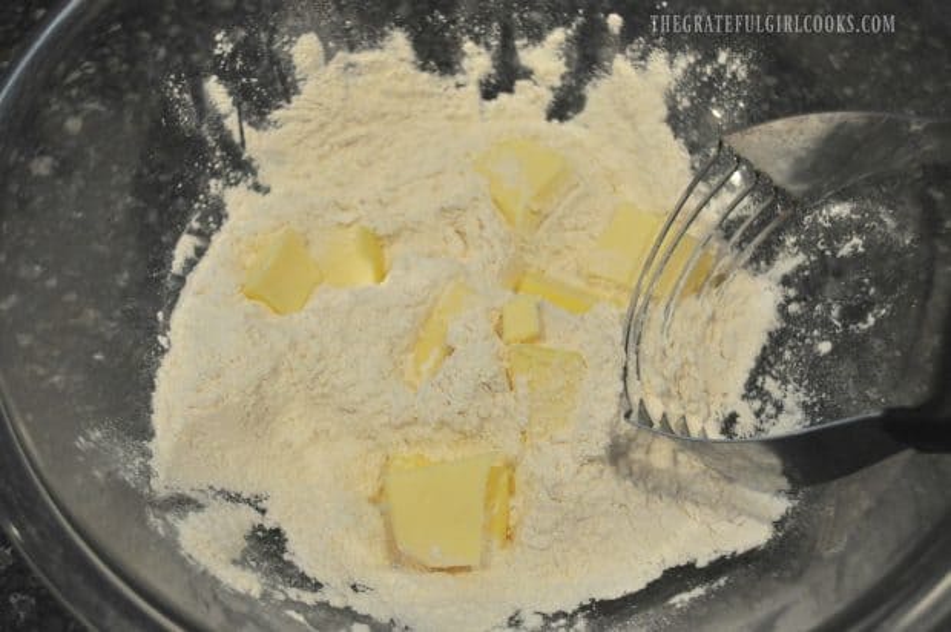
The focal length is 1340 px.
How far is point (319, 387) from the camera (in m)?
0.364
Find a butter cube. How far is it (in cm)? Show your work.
Position in the image: (447, 510)
Edges: (388, 519), (510, 497)
Apparent span = sqrt((510 - 388)^2 + (519 - 497)^2) = 124 px
Physical span ≈ 3.2 cm
Distance from the camera = focal length * physical span / apparent span = 1340 * 3.2 / 124 = 34.6 cm
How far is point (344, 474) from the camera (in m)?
0.359
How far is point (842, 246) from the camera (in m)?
0.388
